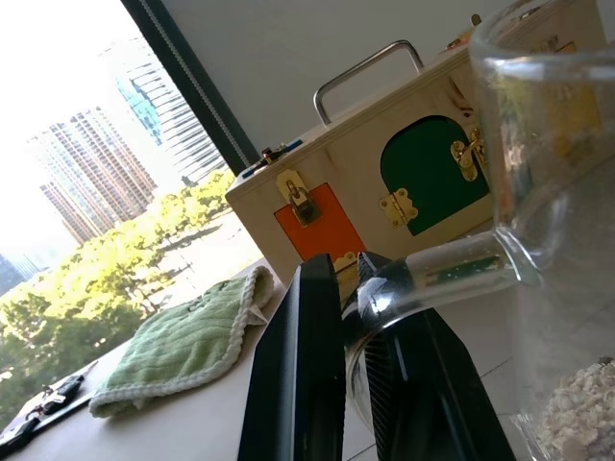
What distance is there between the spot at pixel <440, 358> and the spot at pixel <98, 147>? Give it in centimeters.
93.6 cm.
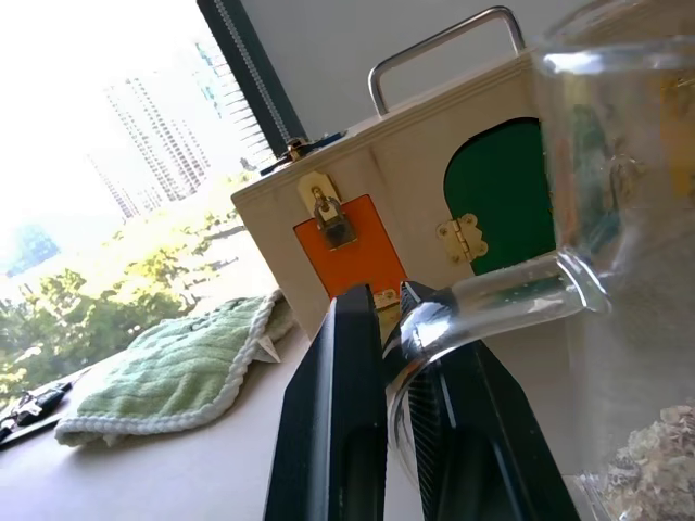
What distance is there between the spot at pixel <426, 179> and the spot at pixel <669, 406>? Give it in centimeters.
15.0 cm.
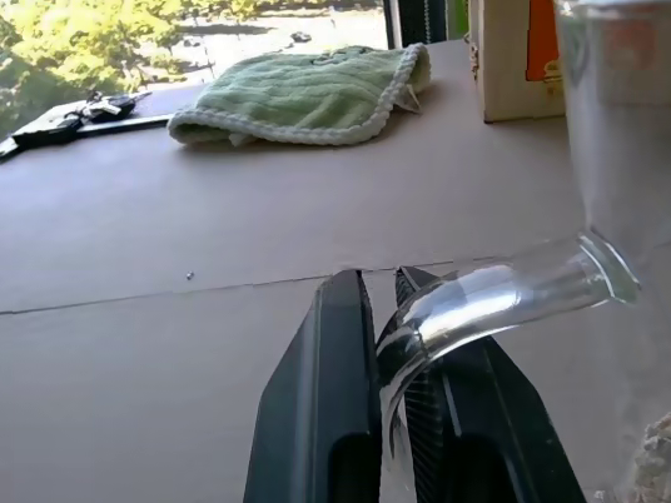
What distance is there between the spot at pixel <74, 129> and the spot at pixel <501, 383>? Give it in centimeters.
56.7 cm.
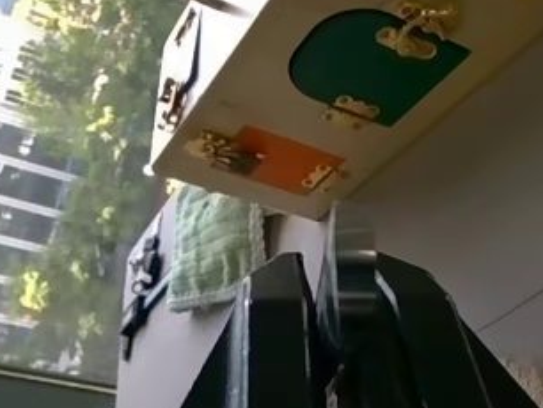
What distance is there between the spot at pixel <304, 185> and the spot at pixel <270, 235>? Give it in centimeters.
11.4 cm.
